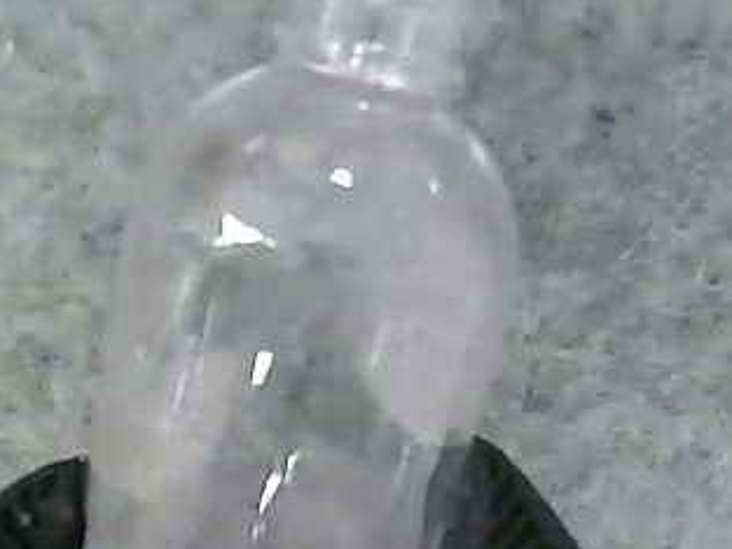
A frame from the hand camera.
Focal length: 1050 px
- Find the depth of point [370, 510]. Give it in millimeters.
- The depth is 138 millimeters.
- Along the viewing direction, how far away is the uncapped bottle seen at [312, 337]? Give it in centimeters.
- The depth is 13.1 centimeters.
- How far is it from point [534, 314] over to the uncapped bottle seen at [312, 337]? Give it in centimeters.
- About 3.3 centimeters apart.
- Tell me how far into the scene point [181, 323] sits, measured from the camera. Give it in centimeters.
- Close to 12.9 centimeters.
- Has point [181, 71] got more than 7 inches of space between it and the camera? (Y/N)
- N
